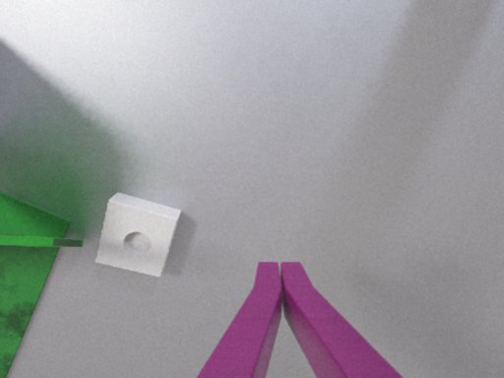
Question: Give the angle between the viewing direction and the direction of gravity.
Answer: approx. 19°

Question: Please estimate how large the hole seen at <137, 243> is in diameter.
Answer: approx. 2 centimeters

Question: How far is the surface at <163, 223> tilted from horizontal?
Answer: approx. 0°

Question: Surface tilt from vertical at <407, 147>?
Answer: approx. 90°

